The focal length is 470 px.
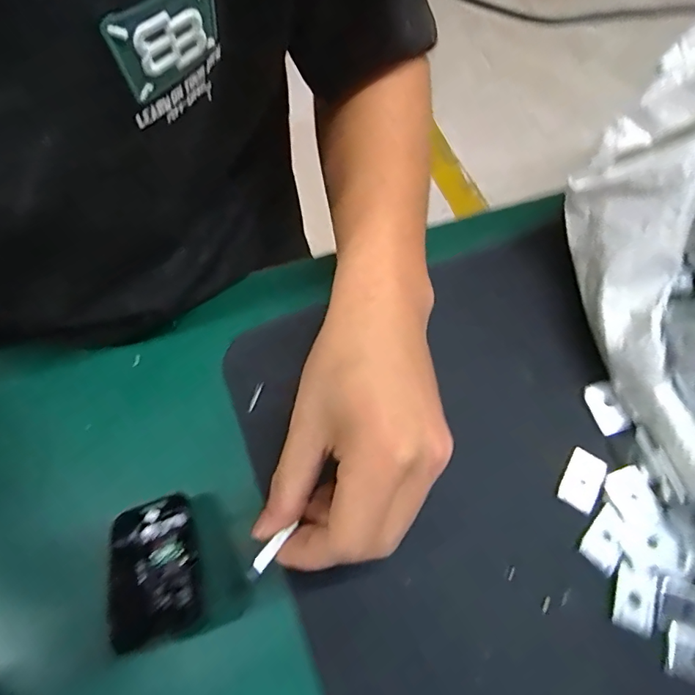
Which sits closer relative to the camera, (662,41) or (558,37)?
(662,41)

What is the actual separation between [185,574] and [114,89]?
0.229 m

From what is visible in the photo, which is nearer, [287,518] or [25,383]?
[287,518]

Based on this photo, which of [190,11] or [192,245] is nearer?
[190,11]

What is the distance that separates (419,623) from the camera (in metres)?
0.242

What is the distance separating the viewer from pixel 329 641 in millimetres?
238

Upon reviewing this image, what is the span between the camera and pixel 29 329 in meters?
0.293

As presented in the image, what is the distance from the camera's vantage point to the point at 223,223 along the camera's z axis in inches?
12.51

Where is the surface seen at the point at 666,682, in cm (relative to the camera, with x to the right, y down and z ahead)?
(15.5, 16.3, 22.8)

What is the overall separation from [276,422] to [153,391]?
0.088 m

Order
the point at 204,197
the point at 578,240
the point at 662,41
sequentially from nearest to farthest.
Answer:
the point at 204,197, the point at 578,240, the point at 662,41

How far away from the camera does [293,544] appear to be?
0.200m

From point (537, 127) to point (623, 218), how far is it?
63.39 inches

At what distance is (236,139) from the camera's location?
270 mm

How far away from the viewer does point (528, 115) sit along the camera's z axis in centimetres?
165.0

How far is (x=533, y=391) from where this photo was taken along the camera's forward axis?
30.0 cm

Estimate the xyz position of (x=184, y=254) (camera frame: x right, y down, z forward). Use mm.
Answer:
(-105, -60, 302)

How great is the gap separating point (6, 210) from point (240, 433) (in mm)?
165

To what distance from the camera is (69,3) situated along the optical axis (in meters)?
0.153

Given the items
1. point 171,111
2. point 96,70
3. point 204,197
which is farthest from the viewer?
point 204,197

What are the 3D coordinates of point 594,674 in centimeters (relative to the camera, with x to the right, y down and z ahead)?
(12.0, 15.9, 22.8)

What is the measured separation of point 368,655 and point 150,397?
7.82 inches

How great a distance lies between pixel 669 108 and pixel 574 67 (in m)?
1.645
